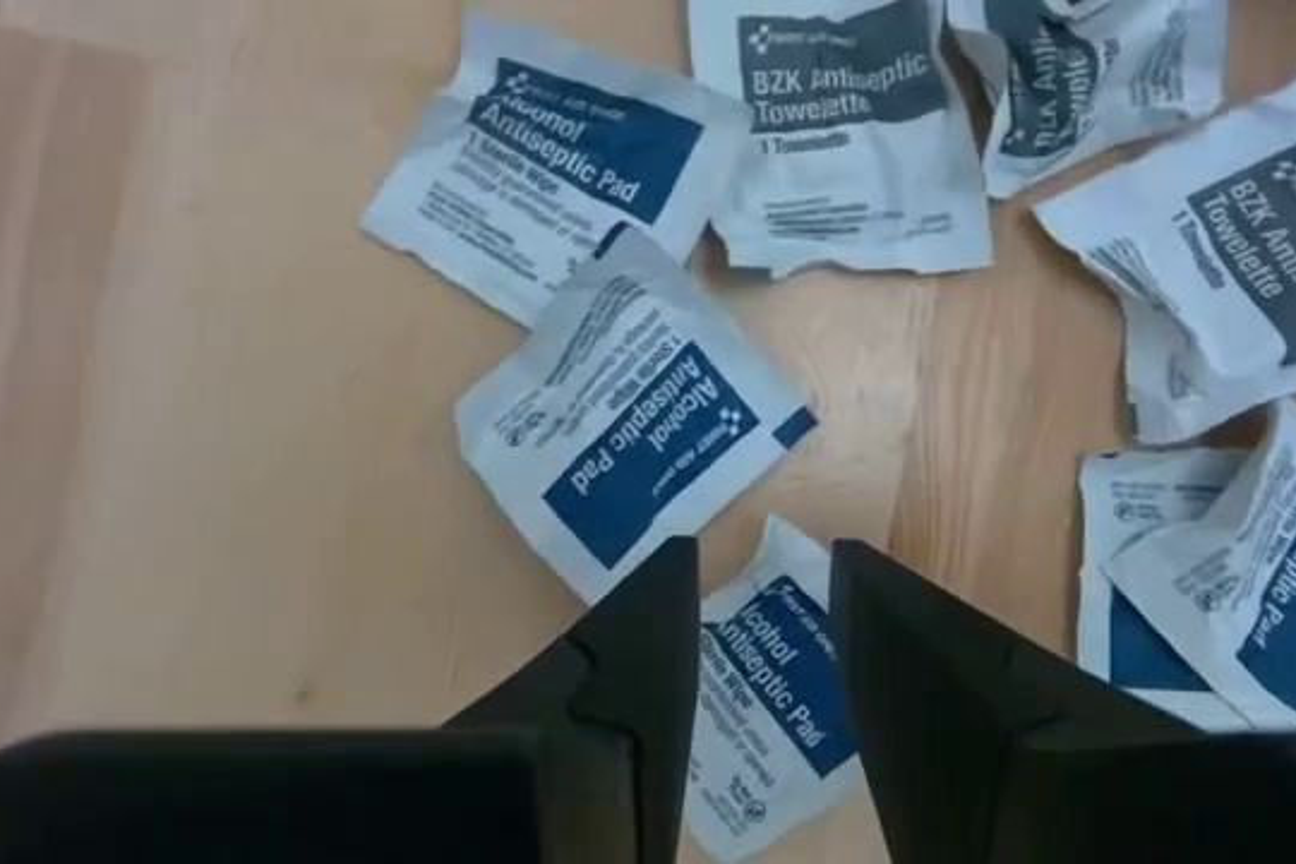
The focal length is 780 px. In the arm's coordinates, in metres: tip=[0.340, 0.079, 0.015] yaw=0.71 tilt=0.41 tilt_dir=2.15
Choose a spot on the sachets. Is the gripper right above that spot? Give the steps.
Sachets: at (632, 433)
Spot straight below the gripper: (745, 547)
Error right in the picture ~ -0.019 m
Error up in the picture ~ 0.019 m
Picture right, in the arm's axes = (cos(yaw), sin(yaw)) = (cos(0.71), sin(0.71)) = (0.758, 0.652)
Picture up, in the arm's axes = (-sin(yaw), cos(yaw)) = (-0.652, 0.758)
Move = error right * picture right + error up * picture up = -0.019 * (0.758, 0.652) + 0.019 * (-0.652, 0.758) = (-0.027, 0.002) m
Target = tip + move = (0.340, 0.079) + (-0.027, 0.002) = (0.313, 0.081) m
Length of the move = sqrt((-0.027)**2 + 0.002**2) = 0.027 m
Lined up (within 0.02 m)? 0.027 >= 0.02, so no
